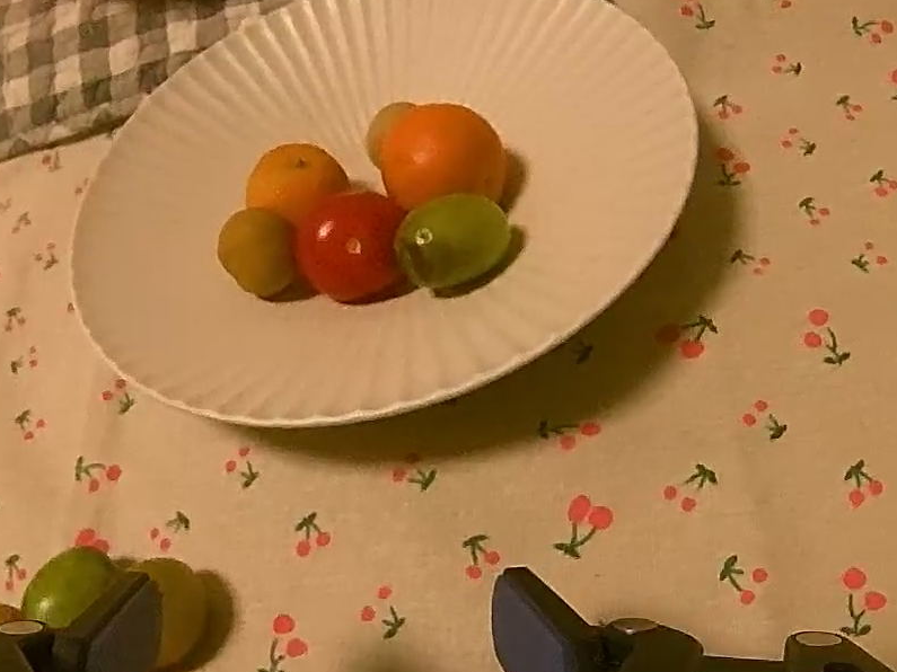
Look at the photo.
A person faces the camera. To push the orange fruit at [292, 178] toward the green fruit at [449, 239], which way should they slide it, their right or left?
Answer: Left
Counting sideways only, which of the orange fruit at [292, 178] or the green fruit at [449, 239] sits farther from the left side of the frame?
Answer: The green fruit
